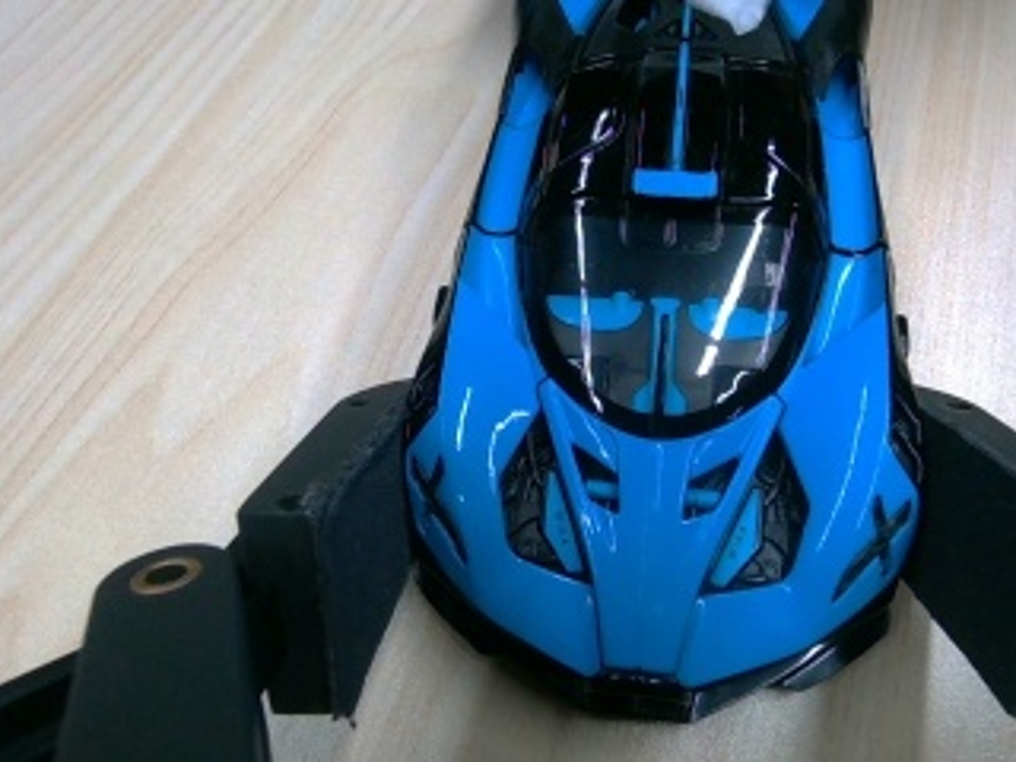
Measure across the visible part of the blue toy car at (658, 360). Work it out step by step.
Physical size ≈ 5.8 cm
Opposite edges: (423, 360), (903, 360)
Apparent size = 903 − 423 = 480 px
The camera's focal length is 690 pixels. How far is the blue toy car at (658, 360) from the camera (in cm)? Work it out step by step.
Depth = focal length × physical size / apparent size = 690 × 5.8 / 480 = 8.3 cm
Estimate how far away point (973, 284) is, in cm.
12.4
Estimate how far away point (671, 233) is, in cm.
8.5
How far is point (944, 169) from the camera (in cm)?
13.7
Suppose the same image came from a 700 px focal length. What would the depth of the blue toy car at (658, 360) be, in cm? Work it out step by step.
Depth = focal length × physical size / apparent size = 700 × 5.8 / 480 = 8.5 cm
